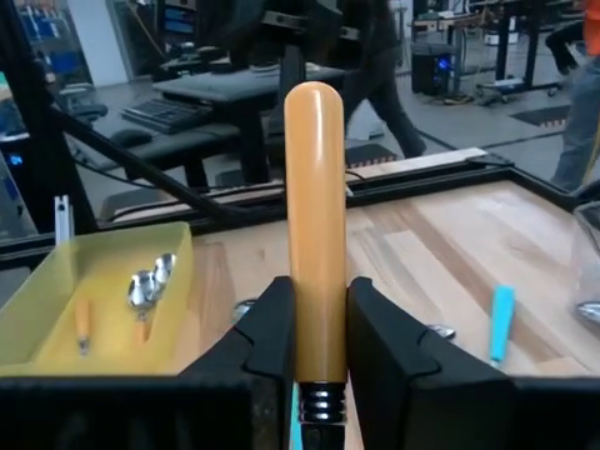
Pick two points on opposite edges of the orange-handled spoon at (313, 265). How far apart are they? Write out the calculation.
True span ≈ 1.4 cm
Opposite edges: (290, 266), (345, 265)
Span in the image = √((345 − 290)² + (266 − 265)²) = 55 px
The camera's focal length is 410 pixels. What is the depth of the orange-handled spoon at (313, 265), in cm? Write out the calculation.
Depth = focal length × true span / span in the image = 410 × 1.4 / 55 = 10.4 cm
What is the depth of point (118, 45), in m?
4.58
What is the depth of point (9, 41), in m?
0.51
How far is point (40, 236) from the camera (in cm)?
70.9
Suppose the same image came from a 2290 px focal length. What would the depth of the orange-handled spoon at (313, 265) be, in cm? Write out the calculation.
Depth = focal length × true span / span in the image = 2290 × 1.4 / 55 = 58.3 cm
